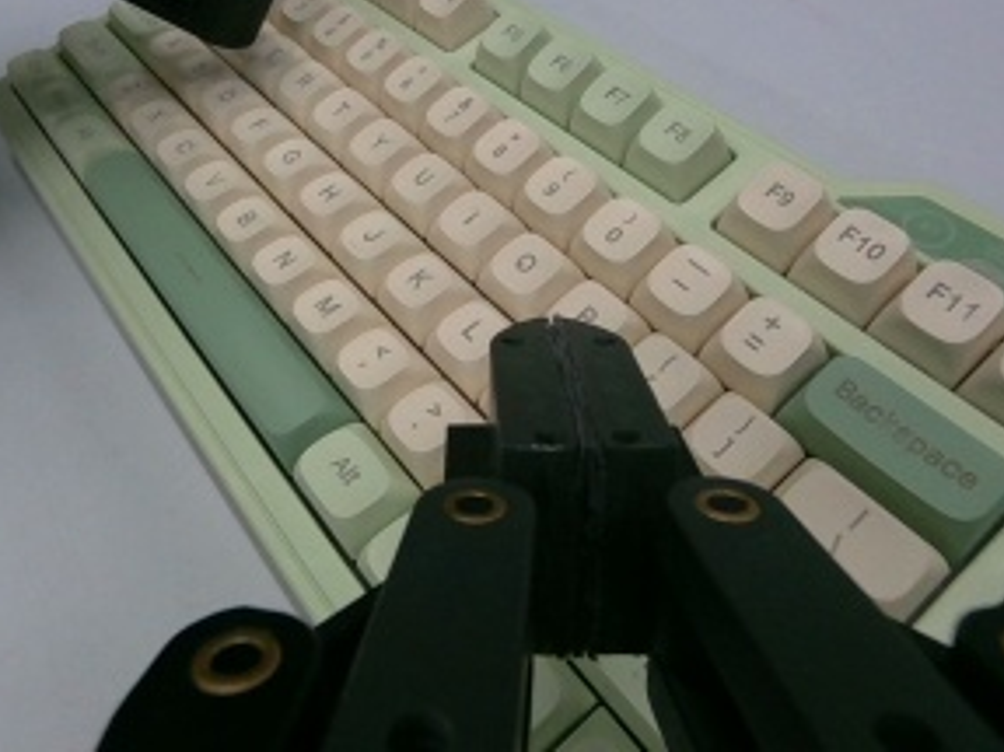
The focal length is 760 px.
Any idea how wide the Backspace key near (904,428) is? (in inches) 0.7 inches
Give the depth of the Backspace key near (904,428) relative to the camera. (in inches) 5.0 inches
